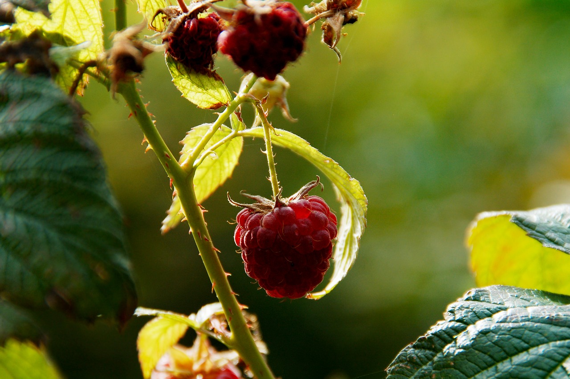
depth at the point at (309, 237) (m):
0.146
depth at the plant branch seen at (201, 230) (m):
0.125
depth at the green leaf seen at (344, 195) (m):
0.143
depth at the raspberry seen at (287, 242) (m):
0.147
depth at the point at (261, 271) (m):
0.147
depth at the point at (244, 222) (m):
0.152
